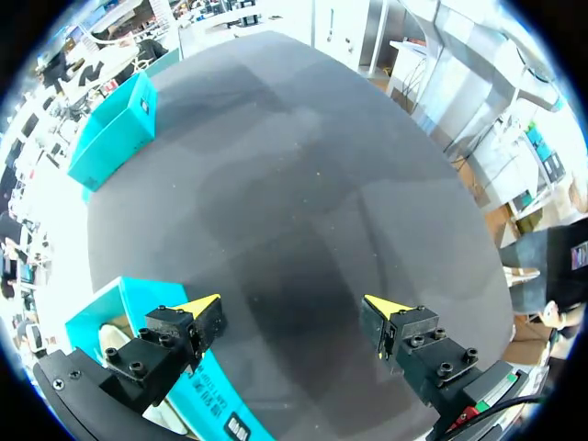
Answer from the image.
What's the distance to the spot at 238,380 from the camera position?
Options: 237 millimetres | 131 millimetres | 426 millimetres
237 millimetres

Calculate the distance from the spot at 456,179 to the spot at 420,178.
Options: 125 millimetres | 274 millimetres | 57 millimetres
125 millimetres

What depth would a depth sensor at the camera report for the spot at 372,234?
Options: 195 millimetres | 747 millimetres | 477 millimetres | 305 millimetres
305 millimetres

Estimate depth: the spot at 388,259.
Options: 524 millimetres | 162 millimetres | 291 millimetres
291 millimetres

